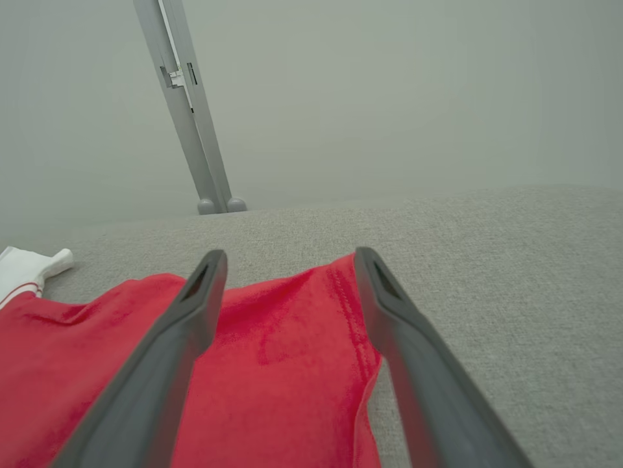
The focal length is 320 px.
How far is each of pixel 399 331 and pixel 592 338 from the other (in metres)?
0.18

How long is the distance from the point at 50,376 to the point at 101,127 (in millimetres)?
579

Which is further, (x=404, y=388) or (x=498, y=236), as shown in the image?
(x=498, y=236)

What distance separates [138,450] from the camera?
51mm

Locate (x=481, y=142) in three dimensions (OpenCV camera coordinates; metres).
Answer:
(0.317, -0.171, 0.629)

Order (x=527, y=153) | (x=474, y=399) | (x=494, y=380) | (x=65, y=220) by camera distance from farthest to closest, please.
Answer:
(x=65, y=220) → (x=527, y=153) → (x=494, y=380) → (x=474, y=399)

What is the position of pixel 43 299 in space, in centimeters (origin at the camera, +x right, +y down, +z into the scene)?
(-20.6, 5.1, 22.3)

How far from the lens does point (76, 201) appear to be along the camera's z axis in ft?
2.24

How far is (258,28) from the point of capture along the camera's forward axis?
508 mm

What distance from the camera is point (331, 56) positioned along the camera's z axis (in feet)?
1.76

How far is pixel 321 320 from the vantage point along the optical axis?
7.31 inches

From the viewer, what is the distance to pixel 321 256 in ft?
0.86

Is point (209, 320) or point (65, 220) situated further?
point (65, 220)

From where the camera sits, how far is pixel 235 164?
24.99 inches

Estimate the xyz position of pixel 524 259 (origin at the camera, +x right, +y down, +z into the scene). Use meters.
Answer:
(0.154, 0.018, 0.247)

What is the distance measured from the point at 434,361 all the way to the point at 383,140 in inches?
23.44

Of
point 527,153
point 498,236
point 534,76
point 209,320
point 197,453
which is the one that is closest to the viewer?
point 209,320

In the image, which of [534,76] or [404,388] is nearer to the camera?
[404,388]

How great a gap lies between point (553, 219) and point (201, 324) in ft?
1.04

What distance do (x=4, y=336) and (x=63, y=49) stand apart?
556mm

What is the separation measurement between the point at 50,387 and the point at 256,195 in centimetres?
53.8

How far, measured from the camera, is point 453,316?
0.20m

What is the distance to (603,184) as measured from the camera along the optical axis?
0.69 meters
